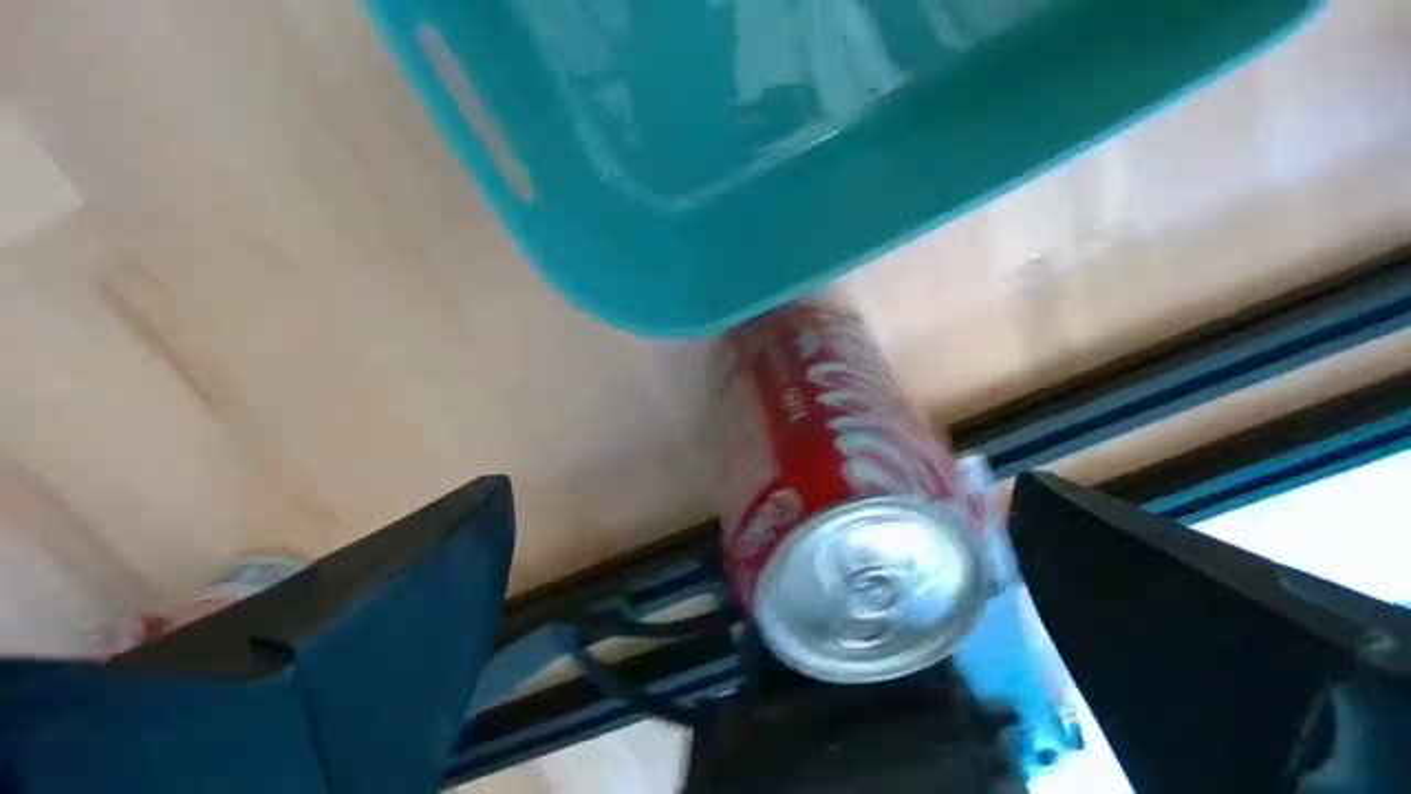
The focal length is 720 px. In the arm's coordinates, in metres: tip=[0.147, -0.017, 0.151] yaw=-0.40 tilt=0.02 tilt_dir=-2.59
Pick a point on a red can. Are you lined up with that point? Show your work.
Red can: at (854, 514)
Going straight down, the gripper lands at: (743, 284)
Error right in the image ≈ 0.022 m
Error up in the image ≈ -0.026 m
Image right, in the arm's axes = (cos(yaw), sin(yaw)) = (cos(-0.40), sin(-0.40)) = (0.921, -0.389)
Image up, in the arm's axes = (-sin(yaw), cos(yaw)) = (0.389, 0.921)
Move = error right × image right + error up × image up = 0.022 × (0.921, -0.389) + (-0.026) × (0.389, 0.921) = (0.010, -0.033) m
New position = tip + move = (0.147, -0.017) + (0.010, -0.033) = (0.157, -0.050) m
Length of the move = √(0.010² + (-0.033)²) = 0.034 m
Lined up (within 0.02 m)? 0.034 ≥ 0.02, so no
